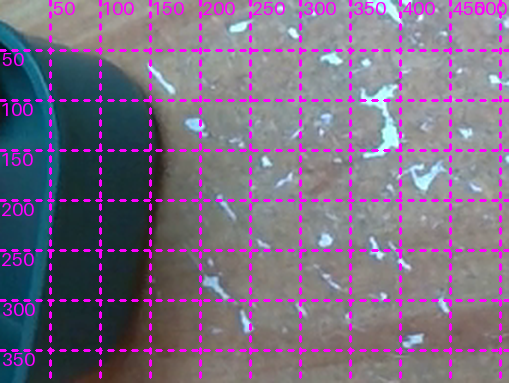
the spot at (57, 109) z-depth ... 11 inches.
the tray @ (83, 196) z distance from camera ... 12 inches.
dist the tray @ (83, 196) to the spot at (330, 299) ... 4 inches.
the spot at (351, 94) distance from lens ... 11 inches.
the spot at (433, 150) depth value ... 10 inches.
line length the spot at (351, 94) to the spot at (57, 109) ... 4 inches.
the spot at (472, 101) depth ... 10 inches.
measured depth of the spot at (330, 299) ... 11 inches.
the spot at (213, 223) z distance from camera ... 13 inches.
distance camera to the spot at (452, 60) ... 10 inches.
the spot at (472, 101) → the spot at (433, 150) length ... 1 inch.
